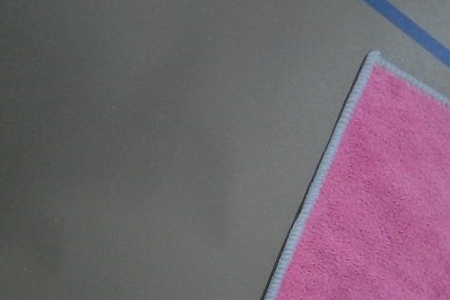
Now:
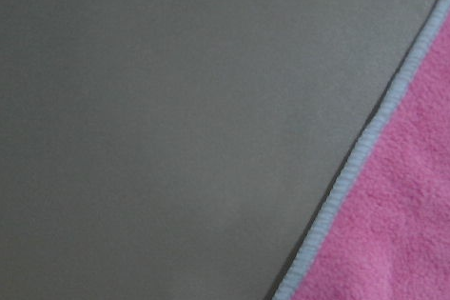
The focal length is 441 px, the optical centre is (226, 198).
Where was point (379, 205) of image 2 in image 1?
[309, 272]
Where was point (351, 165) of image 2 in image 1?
[287, 249]
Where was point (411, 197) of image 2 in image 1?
[330, 263]
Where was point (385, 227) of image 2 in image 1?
[315, 285]
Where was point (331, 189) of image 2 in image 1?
[276, 266]
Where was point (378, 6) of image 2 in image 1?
[293, 140]
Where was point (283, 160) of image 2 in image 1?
[242, 253]
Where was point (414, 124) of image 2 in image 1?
[327, 214]
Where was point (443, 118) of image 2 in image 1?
[347, 207]
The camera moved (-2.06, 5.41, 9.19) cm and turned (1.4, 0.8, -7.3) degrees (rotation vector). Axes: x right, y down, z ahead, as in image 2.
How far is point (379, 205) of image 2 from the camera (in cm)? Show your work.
Match in image 1: (309, 272)
Lens distortion: small
Without the rotation = (309, 272) rotated by (-1.4, -0.8, 7.3) degrees = (292, 293)
Disparity in y = 293 - 205 = 88 px
Pixels from centre = 293 - 198 = 95 px
Depth = (focal length · move down - pixels from centre · move ahead) / disparity = (441 · 5.41 - 95 · 9.19) / 88 = (2385.81 - 873.05) / 88 = 1512.76 / 88 = 17.2 cm
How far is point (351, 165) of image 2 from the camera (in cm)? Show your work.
Match in image 1: (287, 249)
Lens distortion: small
Without the rotation = (287, 249) rotated by (-1.4, -0.8, 7.3) degrees = (273, 267)
Disparity in y = 267 - 165 = 102 px
Pixels from centre = 267 - 198 = 69 px
Depth = (focal length · move down - pixels from centre · move ahead) / disparity = (441 · 5.41 - 69 · 9.19) / 102 = (2385.81 - 634.11) / 102 = 1751.7 / 102 = 17.2 cm
